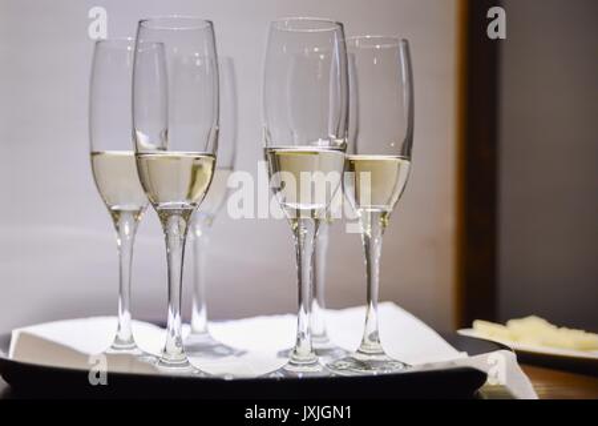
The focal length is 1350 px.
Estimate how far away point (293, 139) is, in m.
0.82
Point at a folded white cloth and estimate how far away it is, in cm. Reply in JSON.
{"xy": [261, 342], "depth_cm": 99.7}
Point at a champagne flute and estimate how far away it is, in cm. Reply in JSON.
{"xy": [306, 145], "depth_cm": 82.3}
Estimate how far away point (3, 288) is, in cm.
109.9
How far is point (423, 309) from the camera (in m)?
1.24
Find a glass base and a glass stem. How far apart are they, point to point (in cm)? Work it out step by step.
Glass base: pixel (367, 365), depth ≈ 87.6 cm
Glass stem: pixel (174, 284), depth ≈ 84.1 cm
Difference in the image plane ≈ 13.4 cm
Depth difference = 87.6 − 84.1 = 3.5 cm
Total distance = √(difference in the image plane² + depth difference²) = √(13.4² + 3.5²) = 13.8 cm
